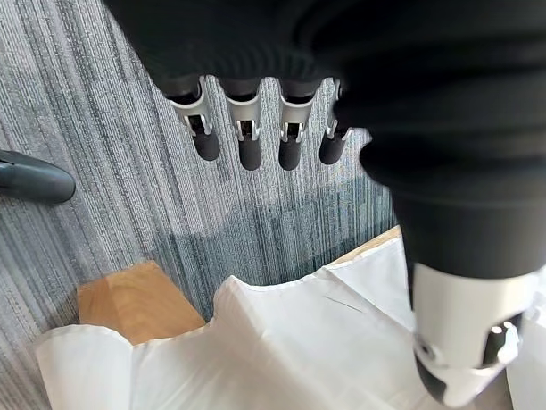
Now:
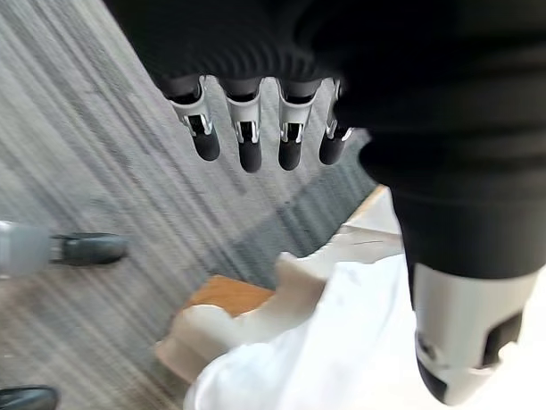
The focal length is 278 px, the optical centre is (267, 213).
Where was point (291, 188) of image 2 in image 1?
[280, 196]
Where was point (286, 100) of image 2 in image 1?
on the gripper
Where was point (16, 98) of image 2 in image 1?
out of view
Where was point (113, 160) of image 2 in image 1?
[80, 70]
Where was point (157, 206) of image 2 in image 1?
[114, 152]
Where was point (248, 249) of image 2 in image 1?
[204, 245]
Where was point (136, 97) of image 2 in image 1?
hidden
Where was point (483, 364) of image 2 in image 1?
on the gripper
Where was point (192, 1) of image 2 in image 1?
on the gripper
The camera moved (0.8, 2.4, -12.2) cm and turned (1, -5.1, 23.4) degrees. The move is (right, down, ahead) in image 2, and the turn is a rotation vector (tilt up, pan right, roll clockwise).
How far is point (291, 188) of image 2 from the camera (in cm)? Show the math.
Same point in image 1: (280, 196)
Lens distortion: small
Corrected for the turn = (280, 196) rotated by (-1, 5.1, -23.4) degrees = (297, 192)
Parallax in x = 297 − 291 = 6 px, too small to triangulate
Depth by eye ≈ 84.0 cm
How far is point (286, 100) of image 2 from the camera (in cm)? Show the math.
Same point in image 1: it moves with the camera, so can't triangulate
Depth by eye ≈ 14.5 cm
